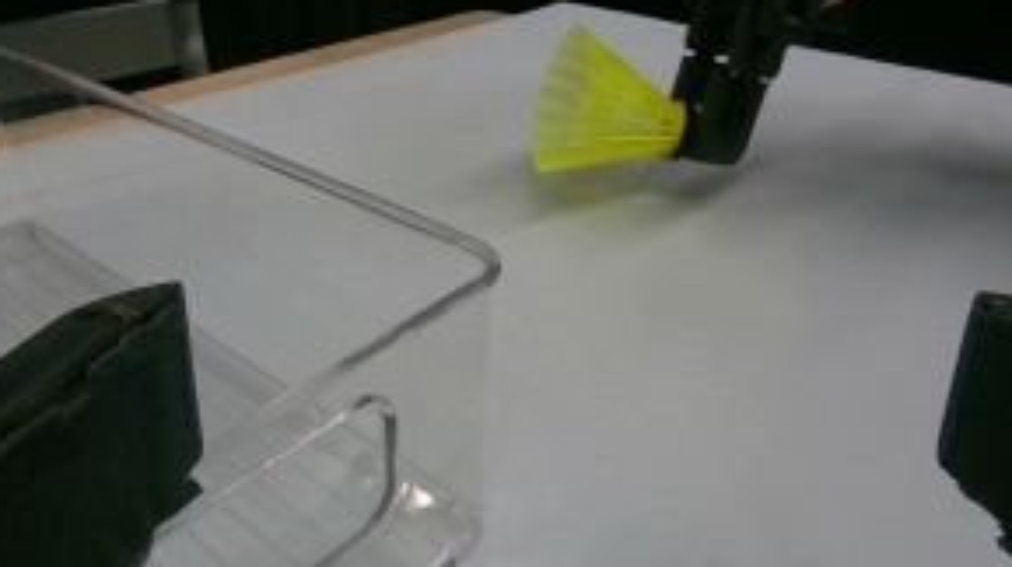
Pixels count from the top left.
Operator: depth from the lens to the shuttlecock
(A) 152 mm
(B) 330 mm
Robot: B
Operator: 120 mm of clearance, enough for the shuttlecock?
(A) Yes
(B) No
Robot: A
